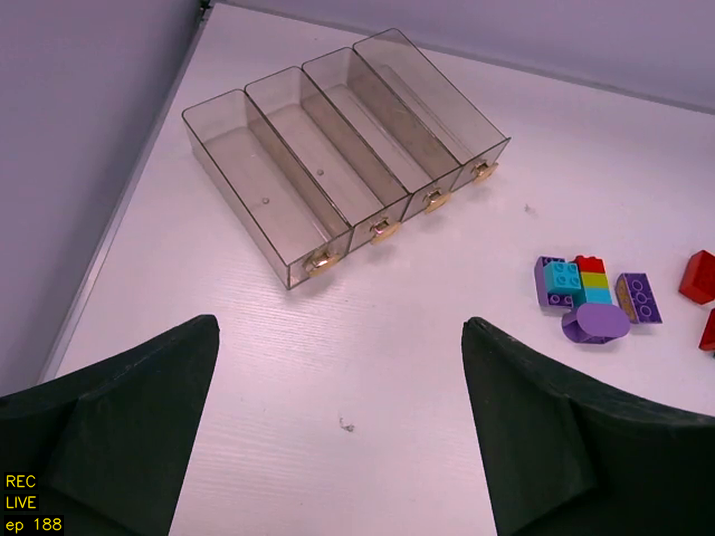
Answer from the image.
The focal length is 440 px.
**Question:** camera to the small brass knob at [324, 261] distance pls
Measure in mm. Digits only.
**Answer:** 451

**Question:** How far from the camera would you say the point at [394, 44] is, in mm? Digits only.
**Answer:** 581

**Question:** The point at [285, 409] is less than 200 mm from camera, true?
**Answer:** no

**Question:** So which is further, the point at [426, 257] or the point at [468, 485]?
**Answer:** point at [426, 257]

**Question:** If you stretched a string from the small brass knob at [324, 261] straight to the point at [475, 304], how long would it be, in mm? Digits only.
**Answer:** 180

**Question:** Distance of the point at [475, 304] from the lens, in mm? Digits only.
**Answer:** 496

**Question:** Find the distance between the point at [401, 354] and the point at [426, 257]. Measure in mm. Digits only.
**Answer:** 121

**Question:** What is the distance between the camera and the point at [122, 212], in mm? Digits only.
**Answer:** 491

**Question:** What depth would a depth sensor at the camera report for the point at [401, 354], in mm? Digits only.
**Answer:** 462

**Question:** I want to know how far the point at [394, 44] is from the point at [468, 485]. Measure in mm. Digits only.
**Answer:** 541

